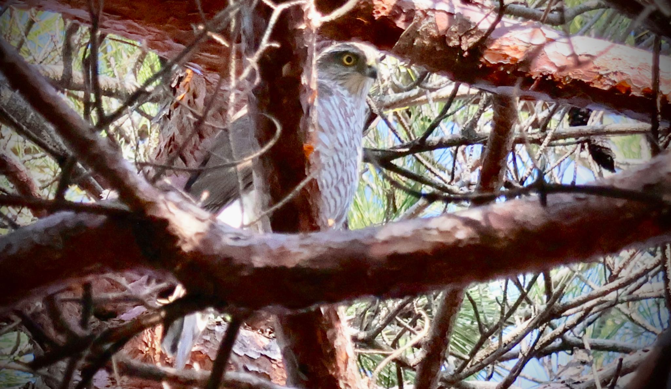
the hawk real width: 13.6 centimeters.
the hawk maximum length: 35.0 centimeters.
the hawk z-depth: 77.4 centimeters.
